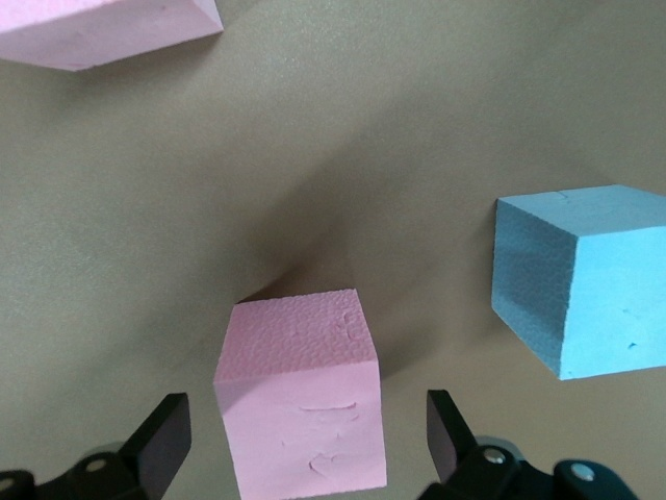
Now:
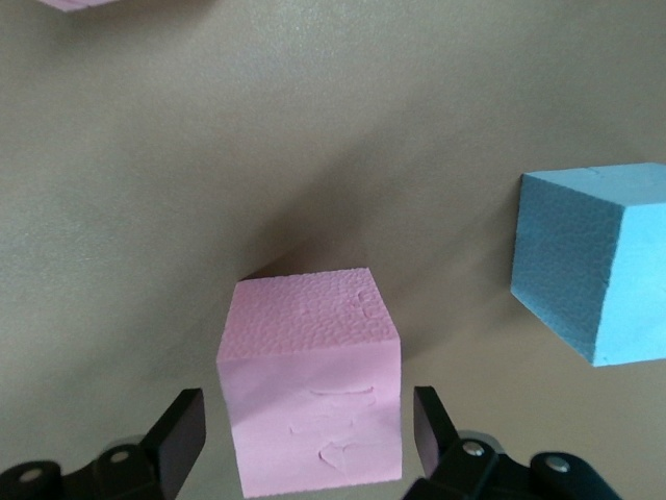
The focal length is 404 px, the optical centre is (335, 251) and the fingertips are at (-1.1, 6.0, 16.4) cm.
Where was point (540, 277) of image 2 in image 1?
[515, 295]
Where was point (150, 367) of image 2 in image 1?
[156, 384]
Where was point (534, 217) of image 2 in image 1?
[507, 239]
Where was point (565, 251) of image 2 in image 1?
[533, 273]
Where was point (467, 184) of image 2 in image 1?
[446, 210]
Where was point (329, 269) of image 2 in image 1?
[319, 290]
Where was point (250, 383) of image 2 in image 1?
[244, 401]
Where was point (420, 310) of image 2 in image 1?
[407, 326]
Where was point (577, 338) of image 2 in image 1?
[546, 353]
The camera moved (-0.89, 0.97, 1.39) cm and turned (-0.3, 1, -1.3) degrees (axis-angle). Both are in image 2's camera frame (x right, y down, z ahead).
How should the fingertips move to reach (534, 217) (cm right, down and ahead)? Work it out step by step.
Match in image 1: (507, 239)
Lens distortion: small
Corrected for the turn = (507, 239) rotated by (0.3, -1, 1.3) degrees = (499, 241)
Parallax in x = 499 − 534 = -35 px
Pixels from centre = 499 − 335 = 164 px
Depth = (focal length × move right − pixels from centre × move ahead) / parallax = (404 × (-0.89) − 164 × 1.39) / (-35) = (-359.56 − 227.96) / (-35) = -587.52 / (-35) = 16.8 cm
Right of the camera = (x − centre x) × depth / focal length = (534 − 335) × 16.8 / 404 = 8.3 cm
Down from the camera = (y − centre y) × depth / focal length = (217 − 251) × 16.8 / 404 = -1.4 cm
Offset = (right, down, depth) − fingertips = (8.3, -1.4, 16.8) − (-1.1, 6.0, 16.4) = (9.4, -7.4, 0.4) cm
Between the fingers? no
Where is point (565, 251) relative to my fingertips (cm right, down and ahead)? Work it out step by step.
Match in image 1: (533, 273)
Lens distortion: small
Corrected for the turn = (533, 273) rotated by (0.3, -1, 1.3) degrees = (524, 275)
Parallax in x = 524 − 565 = -41 px
Pixels from centre = 524 − 335 = 189 px
Depth = (focal length × move right − pixels from centre × move ahead) / parallax = (404 × (-0.89) − 189 × 1.39) / (-41) = (-359.56 − 262.71) / (-41) = -622.27 / (-41) = 15.2 cm
Right of the camera = (x − centre x) × depth / focal length = (565 − 335) × 15.2 / 404 = 8.7 cm
Down from the camera = (y − centre y) × depth / focal length = (251 − 251) × 15.2 / 404 = 0.0 cm
Offset = (right, down, depth) − fingertips = (8.7, 0.0, 15.2) − (-1.1, 6.0, 16.4) = (9.8, -6.0, -1.2) cm
Between the fingers? no
